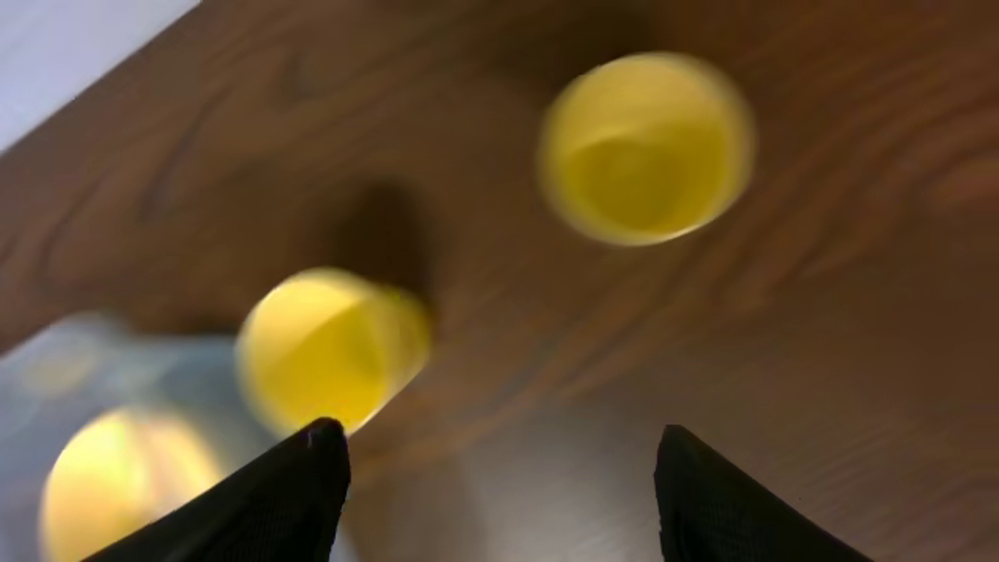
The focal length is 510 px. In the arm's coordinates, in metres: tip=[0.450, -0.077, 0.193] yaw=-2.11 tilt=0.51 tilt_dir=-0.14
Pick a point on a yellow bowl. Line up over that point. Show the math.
Yellow bowl: pixel (334, 334)
Where the gripper would land: (571, 354)
Gap right in the image ≈ -0.129 m
Gap up in the image ≈ 0.010 m
Image right, in the arm's axes = (cos(yaw), sin(yaw)) = (cos(-2.11), sin(-2.11)) = (-0.513, -0.858)
Image up, in the arm's axes = (-sin(yaw), cos(yaw)) = (0.858, -0.513)
Move = gap right × image right + gap up × image up = -0.129 × (-0.513, -0.858) + 0.010 × (0.858, -0.513) = (0.075, 0.106) m
New position = tip + move = (0.450, -0.077) + (0.075, 0.106) = (0.525, 0.029) m
Distance to move = √(0.075² + 0.106²) = 0.130 m
Already lined up (within 0.02 m)? 0.130 ≥ 0.02, so no
